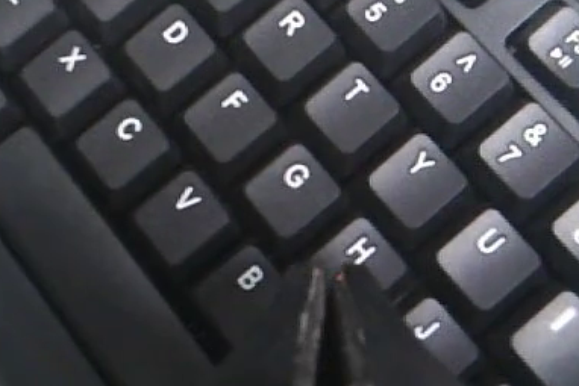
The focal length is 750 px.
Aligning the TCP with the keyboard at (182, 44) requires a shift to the left.
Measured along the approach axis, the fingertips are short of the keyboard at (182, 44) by 46 millimetres.
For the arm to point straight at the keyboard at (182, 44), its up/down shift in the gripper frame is 41 millimetres up.
